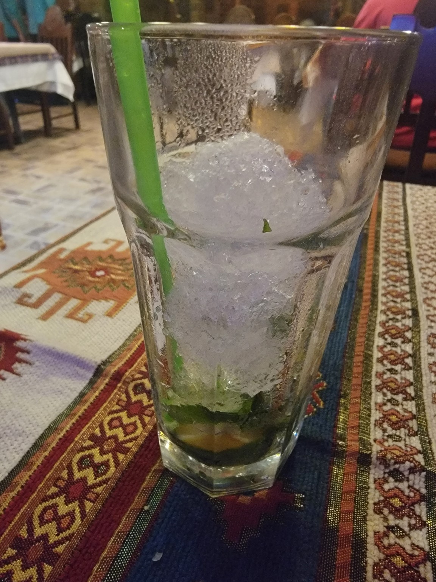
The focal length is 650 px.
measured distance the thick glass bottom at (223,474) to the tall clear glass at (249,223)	0.100 m
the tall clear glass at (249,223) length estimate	0.152 m
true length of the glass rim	0.092 m
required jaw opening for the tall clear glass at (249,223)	0.079 m
